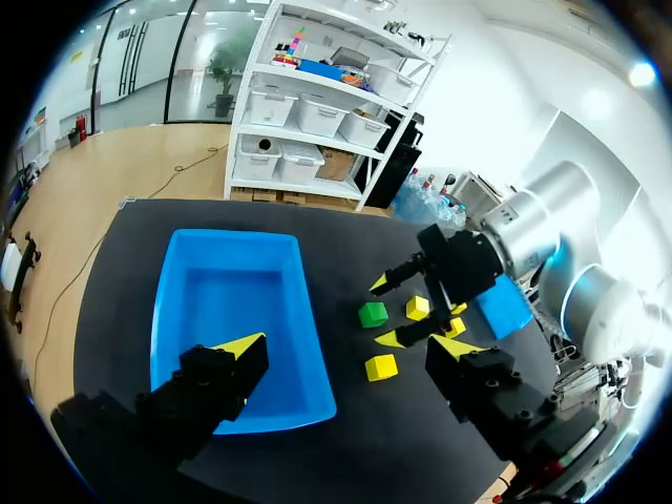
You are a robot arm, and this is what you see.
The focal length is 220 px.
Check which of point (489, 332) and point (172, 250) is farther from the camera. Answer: point (489, 332)
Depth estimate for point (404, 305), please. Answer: 387 mm
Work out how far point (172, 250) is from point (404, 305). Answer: 374 mm
